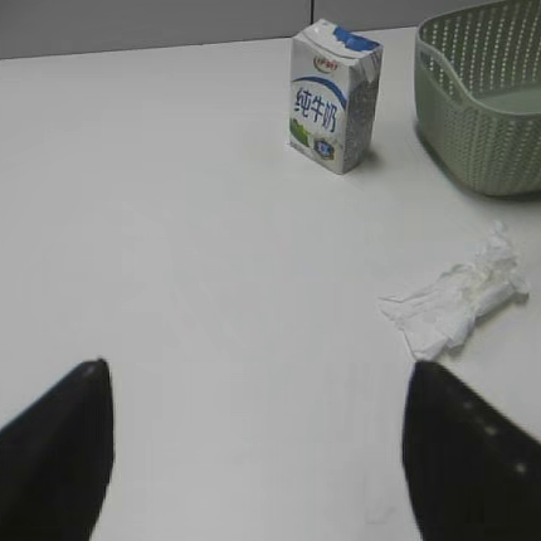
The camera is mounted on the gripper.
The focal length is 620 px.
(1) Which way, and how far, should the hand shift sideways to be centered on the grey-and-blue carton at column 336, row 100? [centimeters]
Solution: 6.5 right
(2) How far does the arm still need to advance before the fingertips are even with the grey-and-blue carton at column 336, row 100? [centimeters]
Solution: 37.2
